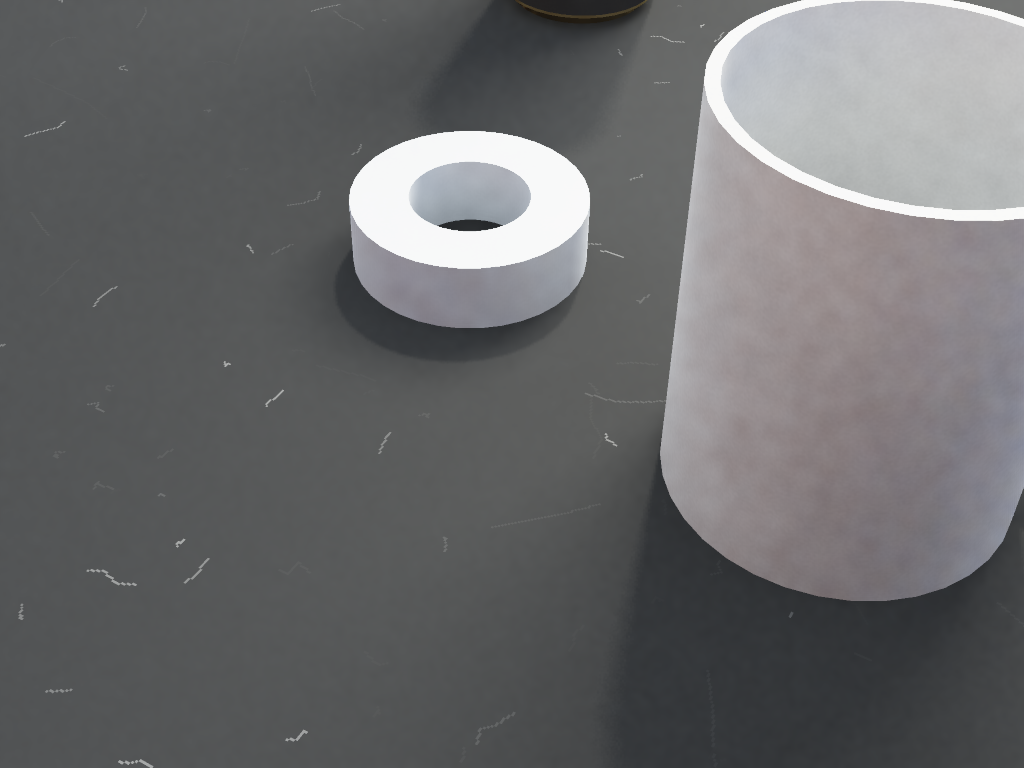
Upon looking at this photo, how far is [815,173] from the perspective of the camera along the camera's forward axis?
0.31 meters

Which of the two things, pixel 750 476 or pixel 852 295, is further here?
pixel 750 476

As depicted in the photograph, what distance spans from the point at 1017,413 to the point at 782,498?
47 millimetres

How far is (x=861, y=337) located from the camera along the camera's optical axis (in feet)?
0.81

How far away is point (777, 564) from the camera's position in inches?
11.51

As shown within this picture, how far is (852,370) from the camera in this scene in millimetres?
253

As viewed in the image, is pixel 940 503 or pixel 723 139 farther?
pixel 940 503

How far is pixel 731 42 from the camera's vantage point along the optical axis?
0.891ft

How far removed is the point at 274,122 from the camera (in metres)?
0.43

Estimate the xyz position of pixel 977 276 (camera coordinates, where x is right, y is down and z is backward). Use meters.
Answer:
(0.078, -0.018, -0.236)

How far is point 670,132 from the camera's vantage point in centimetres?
42.7

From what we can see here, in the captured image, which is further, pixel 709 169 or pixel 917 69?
pixel 917 69

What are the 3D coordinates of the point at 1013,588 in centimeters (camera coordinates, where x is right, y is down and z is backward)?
(10.5, 4.3, -29.6)

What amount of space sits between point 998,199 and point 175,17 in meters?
0.29

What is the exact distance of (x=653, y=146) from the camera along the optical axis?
0.42m

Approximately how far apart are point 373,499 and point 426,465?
0.02m

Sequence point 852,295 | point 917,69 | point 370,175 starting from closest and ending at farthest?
point 852,295 → point 917,69 → point 370,175

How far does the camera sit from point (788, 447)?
0.891 ft

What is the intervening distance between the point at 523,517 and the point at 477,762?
2.46 inches

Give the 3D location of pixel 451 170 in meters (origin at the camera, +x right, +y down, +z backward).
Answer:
(-0.016, -0.058, -0.380)

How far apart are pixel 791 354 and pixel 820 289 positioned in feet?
0.06

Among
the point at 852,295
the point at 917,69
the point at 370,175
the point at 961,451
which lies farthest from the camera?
the point at 370,175

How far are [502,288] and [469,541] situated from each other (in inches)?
2.92
